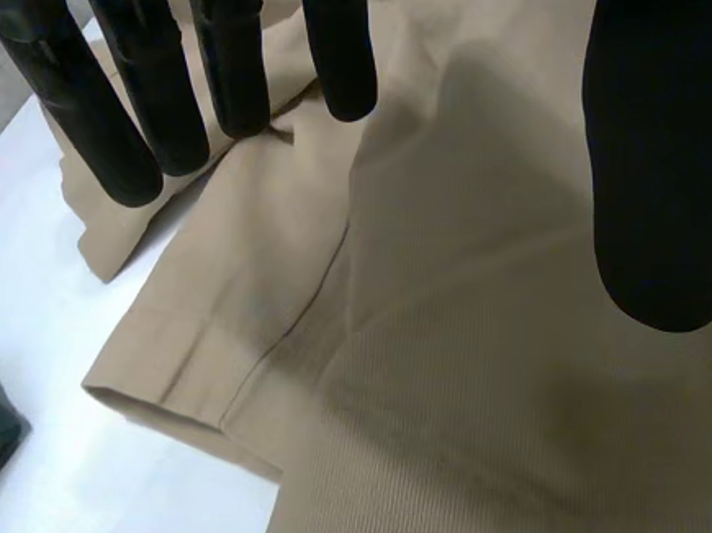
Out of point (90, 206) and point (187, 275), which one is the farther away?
point (90, 206)
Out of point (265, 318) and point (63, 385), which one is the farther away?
point (63, 385)
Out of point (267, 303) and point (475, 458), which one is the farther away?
point (267, 303)
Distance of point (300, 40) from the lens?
approximately 25.8 centimetres
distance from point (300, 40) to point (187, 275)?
approximately 10.4 centimetres
